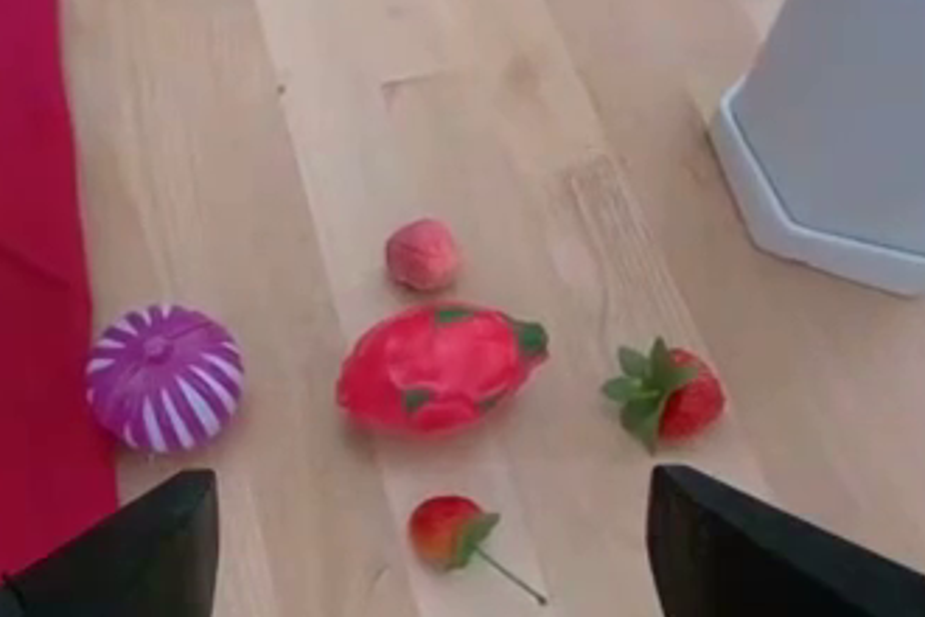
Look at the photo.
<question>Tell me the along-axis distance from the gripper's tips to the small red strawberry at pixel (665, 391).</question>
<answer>20.4 cm along the approach axis.</answer>
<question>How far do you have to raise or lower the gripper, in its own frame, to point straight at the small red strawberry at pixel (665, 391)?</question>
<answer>Go 7.2 cm down.</answer>
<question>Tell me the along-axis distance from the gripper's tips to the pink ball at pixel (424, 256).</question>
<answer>25.3 cm along the approach axis.</answer>
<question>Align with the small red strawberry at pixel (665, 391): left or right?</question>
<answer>Looks like right.</answer>
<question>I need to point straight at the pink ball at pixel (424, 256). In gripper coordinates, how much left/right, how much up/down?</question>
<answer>It's 2.1 cm right and 3.5 cm down.</answer>
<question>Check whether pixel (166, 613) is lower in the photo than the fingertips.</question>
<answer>Yes.</answer>
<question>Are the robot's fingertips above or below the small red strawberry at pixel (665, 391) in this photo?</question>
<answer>In the photo, the robot's fingertips are below the small red strawberry at pixel (665, 391).</answer>
